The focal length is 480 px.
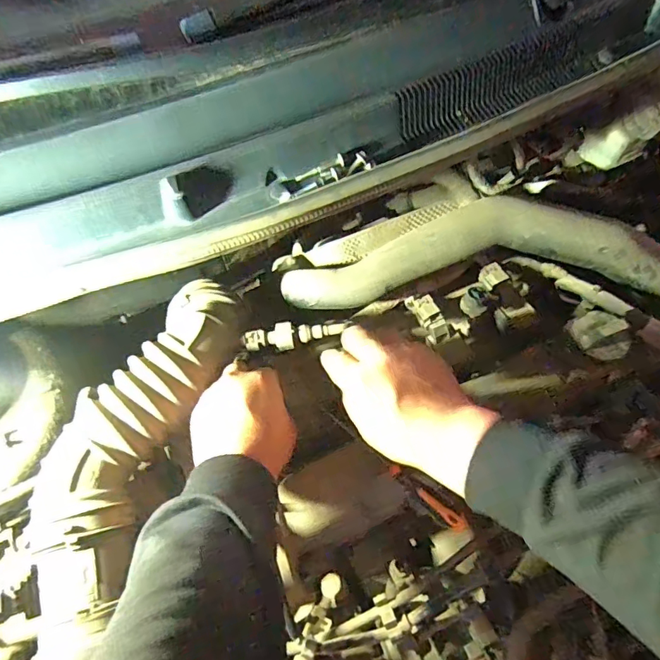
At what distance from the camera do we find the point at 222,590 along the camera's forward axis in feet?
1.34

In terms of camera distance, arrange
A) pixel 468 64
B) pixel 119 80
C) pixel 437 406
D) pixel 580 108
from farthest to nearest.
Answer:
pixel 580 108
pixel 468 64
pixel 119 80
pixel 437 406

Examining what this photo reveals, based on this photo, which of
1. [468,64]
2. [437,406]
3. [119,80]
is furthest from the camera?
[468,64]

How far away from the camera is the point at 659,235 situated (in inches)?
27.81

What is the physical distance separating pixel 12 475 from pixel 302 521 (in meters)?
0.29

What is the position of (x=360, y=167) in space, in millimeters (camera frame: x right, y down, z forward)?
(29, -157, 467)

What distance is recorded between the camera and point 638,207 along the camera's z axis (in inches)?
28.26

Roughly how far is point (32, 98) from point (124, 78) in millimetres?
84

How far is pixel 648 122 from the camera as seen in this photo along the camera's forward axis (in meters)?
0.60

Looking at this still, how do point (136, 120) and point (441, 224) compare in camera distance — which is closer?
point (136, 120)

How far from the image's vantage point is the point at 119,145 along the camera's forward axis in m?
0.48

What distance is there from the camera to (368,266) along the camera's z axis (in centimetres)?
53.7

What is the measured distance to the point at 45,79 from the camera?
17.56 inches

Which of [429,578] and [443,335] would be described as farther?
[443,335]

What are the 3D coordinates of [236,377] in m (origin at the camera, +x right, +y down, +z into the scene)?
(-0.088, 0.045, 0.459)

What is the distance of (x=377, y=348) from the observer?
1.439 feet

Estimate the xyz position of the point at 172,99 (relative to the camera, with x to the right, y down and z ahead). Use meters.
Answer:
(-0.153, -0.224, 0.470)

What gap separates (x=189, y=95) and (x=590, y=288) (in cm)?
48.8

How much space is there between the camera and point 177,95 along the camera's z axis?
18.45 inches

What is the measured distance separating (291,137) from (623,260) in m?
0.39

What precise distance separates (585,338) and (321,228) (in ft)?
1.47

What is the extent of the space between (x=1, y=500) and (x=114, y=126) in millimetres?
384
